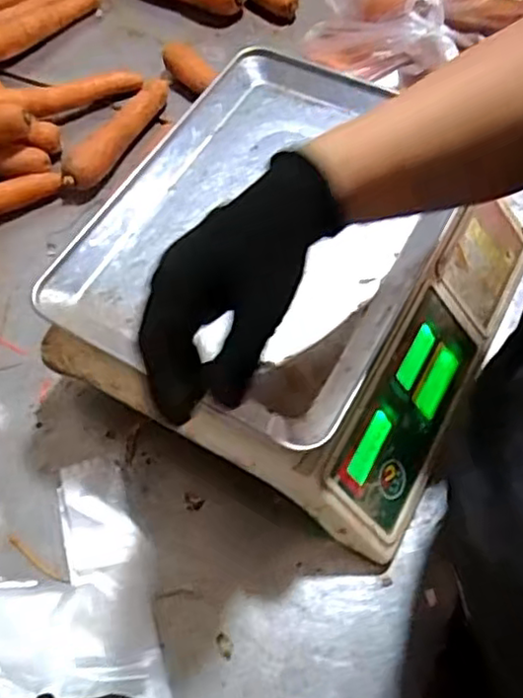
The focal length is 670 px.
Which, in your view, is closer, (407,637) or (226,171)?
(407,637)

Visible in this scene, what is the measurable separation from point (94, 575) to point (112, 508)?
5.0cm

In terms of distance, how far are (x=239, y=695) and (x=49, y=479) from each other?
222 mm

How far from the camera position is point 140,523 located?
20.02 inches

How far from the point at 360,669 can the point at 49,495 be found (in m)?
0.271

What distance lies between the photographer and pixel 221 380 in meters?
0.351

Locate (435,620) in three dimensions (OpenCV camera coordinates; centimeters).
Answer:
(12.4, 19.3, 48.5)

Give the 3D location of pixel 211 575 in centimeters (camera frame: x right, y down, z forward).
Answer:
(-3.7, 16.7, 49.8)

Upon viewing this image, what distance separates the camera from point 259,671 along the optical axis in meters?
0.469

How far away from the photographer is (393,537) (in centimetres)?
49.0

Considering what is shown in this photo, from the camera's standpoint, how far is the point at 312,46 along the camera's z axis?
662 millimetres

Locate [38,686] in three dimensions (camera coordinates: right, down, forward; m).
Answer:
(-0.150, 0.227, 0.449)

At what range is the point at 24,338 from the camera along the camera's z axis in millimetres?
603

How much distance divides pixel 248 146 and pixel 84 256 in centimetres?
17.1

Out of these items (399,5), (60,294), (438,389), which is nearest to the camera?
(60,294)

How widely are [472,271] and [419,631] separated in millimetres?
283

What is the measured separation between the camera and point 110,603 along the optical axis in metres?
0.479

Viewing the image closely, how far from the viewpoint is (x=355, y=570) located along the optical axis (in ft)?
1.636

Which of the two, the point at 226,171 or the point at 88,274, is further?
the point at 226,171

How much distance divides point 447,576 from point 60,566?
0.962ft

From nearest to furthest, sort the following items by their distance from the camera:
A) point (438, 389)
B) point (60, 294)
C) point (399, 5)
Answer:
point (60, 294), point (438, 389), point (399, 5)

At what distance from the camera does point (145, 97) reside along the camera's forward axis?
727 millimetres
